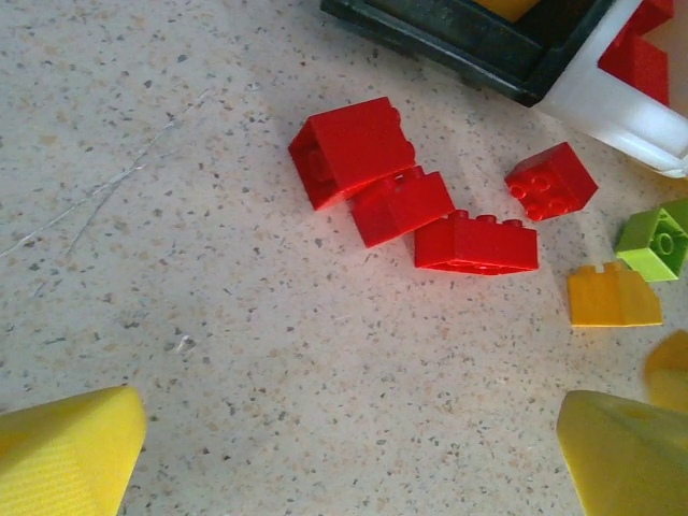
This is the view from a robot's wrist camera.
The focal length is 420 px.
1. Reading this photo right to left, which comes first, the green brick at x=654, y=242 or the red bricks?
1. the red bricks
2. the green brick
2
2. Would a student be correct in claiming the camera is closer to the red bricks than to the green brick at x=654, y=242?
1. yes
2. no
1
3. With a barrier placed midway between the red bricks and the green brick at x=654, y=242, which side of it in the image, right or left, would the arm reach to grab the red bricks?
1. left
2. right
1
